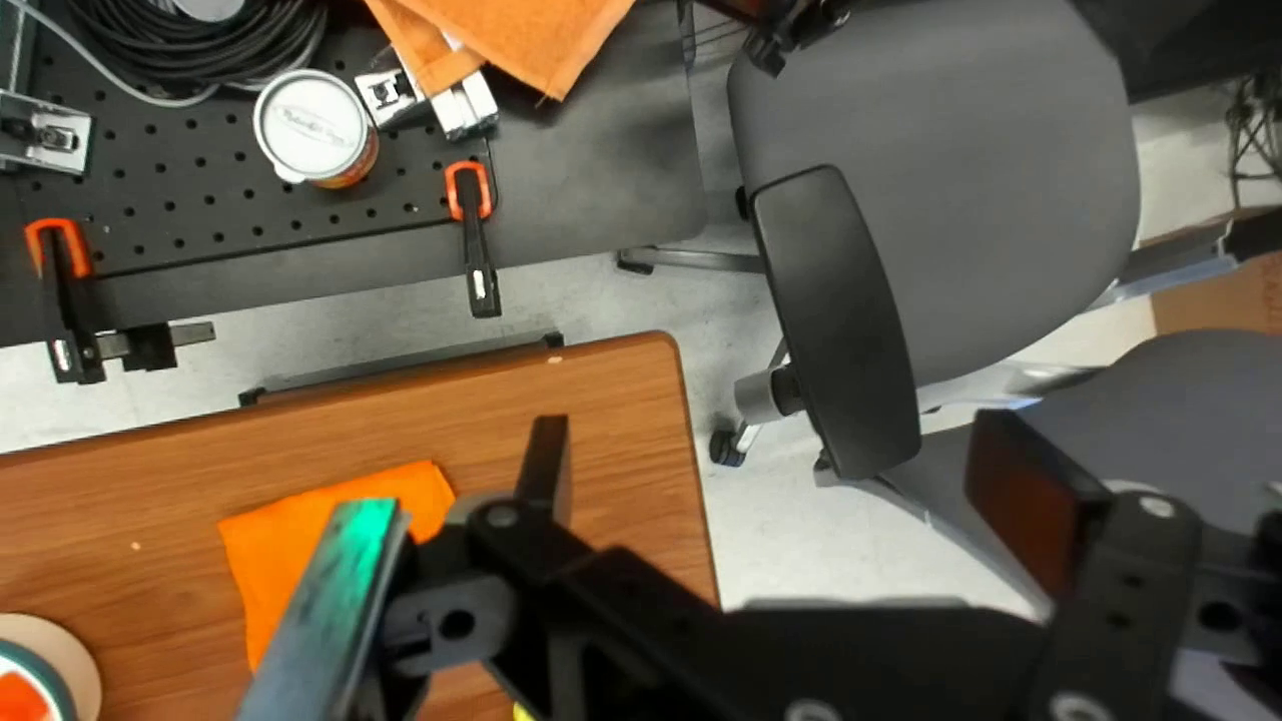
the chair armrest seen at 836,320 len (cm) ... 23.9
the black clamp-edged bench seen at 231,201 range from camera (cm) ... 50.1
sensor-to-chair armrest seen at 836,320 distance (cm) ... 55.1
